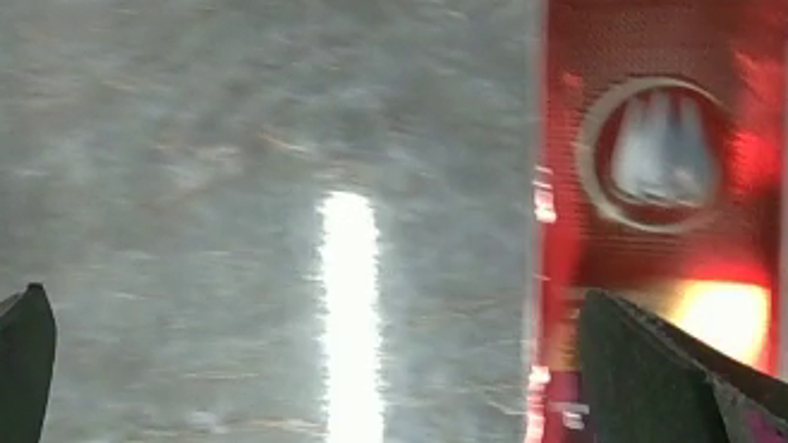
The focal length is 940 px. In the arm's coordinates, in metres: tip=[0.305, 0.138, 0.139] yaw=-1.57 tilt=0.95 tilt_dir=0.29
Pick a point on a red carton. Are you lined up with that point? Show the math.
Red carton: pixel (662, 207)
Spot straight below the gripper: (484, 269)
Offset right in the image ≈ 0.050 m
Offset up in the image ≈ 0.017 m
Image right, in the arm's axes = (cos(yaw), sin(yaw)) = (cos(-1.57), sin(-1.57)) = (0.001, -1.000)
Image up, in the arm's axes = (-sin(yaw), cos(yaw)) = (1.000, 0.001)
Move = offset right * image right + offset up * image up = 0.050 * (0.001, -1.000) + 0.017 * (1.000, 0.001) = (0.017, -0.050) m
Goal = tip + move = (0.305, 0.138) + (0.017, -0.050) = (0.322, 0.088) m
Length of the move = sqrt(0.017^2 + (-0.050)^2) = 0.053 m
Lined up (within 0.02 m)? 0.053 >= 0.02, so no
